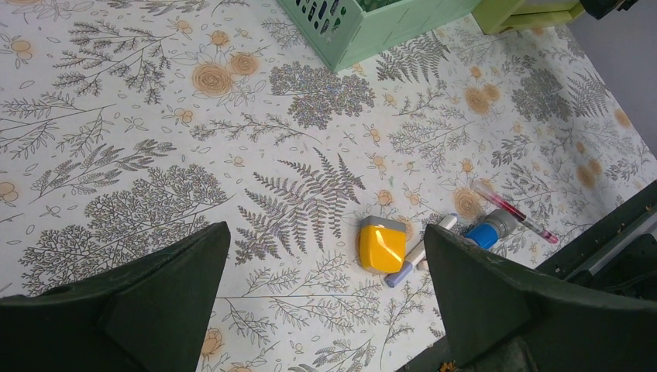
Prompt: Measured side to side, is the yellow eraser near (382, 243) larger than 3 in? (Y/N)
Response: N.

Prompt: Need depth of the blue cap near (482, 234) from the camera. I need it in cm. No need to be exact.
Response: 37 cm.

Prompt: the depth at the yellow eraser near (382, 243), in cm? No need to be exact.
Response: 32 cm.

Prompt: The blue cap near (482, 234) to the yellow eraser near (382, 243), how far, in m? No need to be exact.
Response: 0.13 m.

